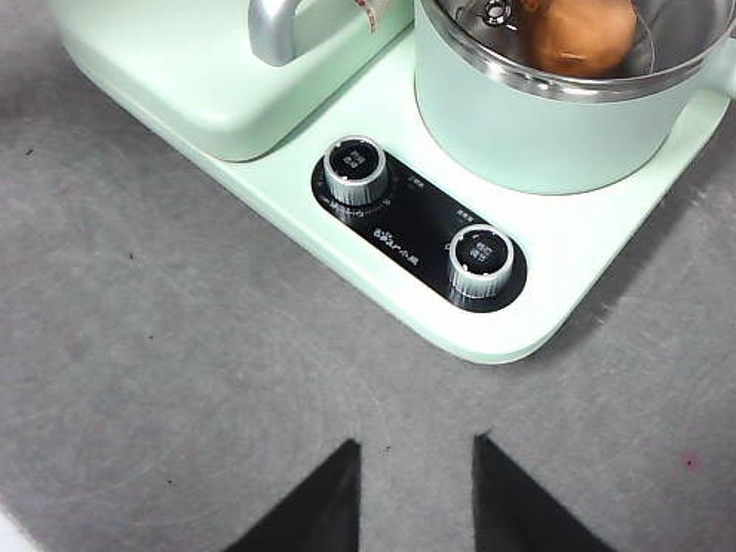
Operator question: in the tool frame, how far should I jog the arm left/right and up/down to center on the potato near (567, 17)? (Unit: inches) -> Right: 2.9 in, then up: 3.2 in.
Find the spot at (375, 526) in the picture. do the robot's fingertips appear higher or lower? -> Higher.
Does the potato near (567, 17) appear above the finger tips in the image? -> Yes.
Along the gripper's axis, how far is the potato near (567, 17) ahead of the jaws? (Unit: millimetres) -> 245 mm.
